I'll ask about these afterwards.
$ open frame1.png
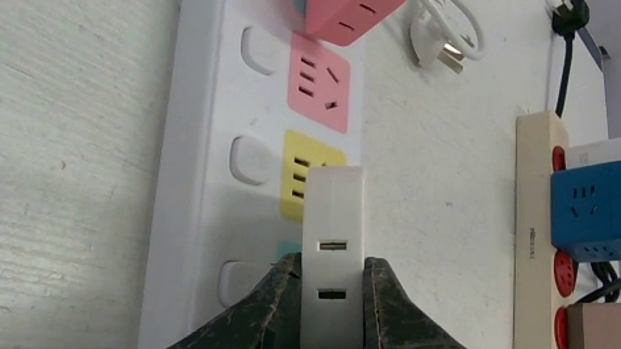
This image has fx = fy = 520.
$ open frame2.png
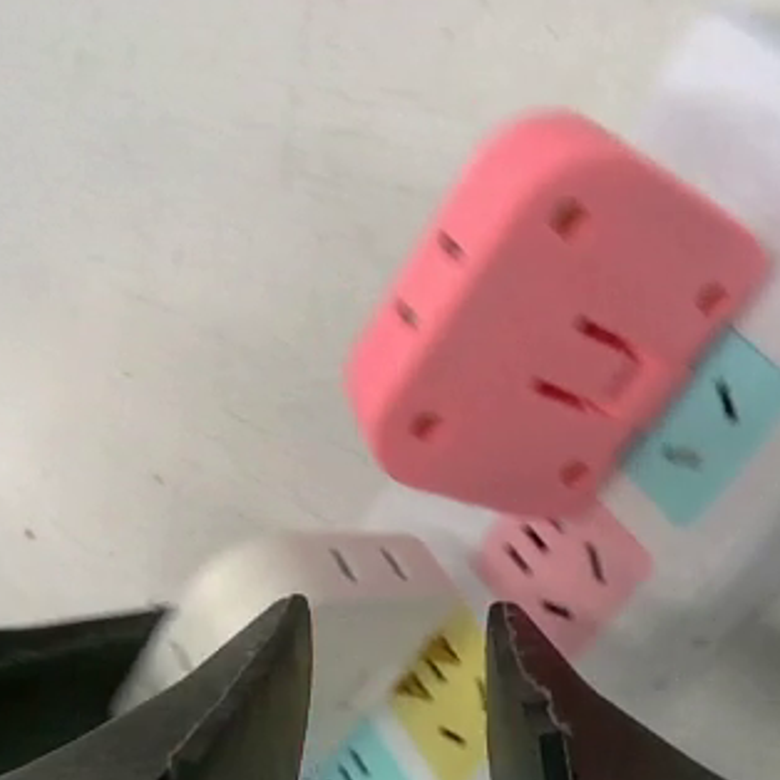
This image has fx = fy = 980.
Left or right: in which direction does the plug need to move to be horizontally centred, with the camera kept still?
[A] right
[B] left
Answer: B
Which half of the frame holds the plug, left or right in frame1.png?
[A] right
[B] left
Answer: A
